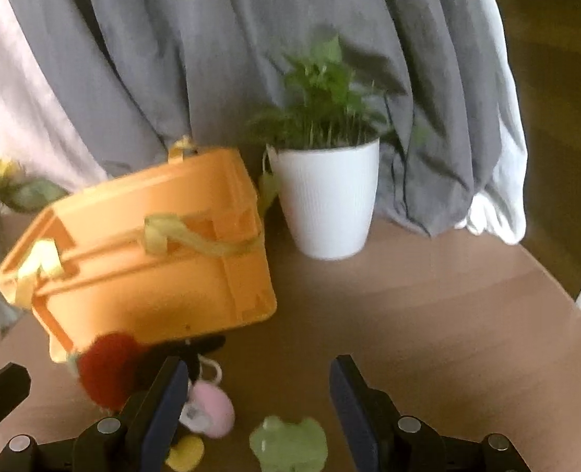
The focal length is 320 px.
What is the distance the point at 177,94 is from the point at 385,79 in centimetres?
29.7

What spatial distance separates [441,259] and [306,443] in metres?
0.301

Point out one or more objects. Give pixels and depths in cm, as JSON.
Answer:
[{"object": "brown table", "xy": [462, 336], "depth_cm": 28.8}, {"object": "green plant", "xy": [328, 105], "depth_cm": 31.7}, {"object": "small green frog plush", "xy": [290, 448], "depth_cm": 18.6}]

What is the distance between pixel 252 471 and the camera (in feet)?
0.649

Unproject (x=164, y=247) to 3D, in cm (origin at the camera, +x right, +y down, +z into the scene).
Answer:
(-10.2, 0.8, 24.6)

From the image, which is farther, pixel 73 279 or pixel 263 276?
pixel 263 276

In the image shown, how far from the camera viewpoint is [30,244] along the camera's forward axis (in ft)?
0.957

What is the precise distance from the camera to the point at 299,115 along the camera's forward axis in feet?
1.101

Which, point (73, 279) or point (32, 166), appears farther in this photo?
point (32, 166)

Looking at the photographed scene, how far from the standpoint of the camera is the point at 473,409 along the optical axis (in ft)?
0.718

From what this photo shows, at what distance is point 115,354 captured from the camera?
0.230 m

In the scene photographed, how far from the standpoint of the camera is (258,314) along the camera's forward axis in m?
0.323

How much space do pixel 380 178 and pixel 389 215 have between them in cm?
7.2

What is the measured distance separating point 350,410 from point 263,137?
29.4cm

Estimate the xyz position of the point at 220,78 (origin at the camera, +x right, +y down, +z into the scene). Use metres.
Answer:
(-0.086, -0.210, 0.381)

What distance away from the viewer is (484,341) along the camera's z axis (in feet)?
0.911

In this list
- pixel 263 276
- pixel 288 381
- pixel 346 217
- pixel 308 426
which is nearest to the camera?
pixel 308 426

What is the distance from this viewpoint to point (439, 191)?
41.6cm
